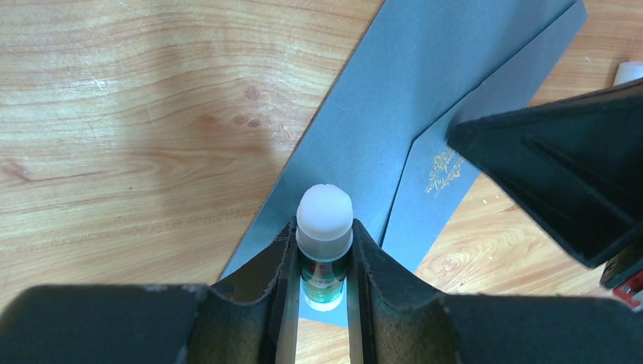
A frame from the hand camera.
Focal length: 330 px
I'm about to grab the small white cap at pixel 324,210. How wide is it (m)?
That'd be about 0.016 m.
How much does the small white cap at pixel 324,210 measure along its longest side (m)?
I'd say 0.025 m.
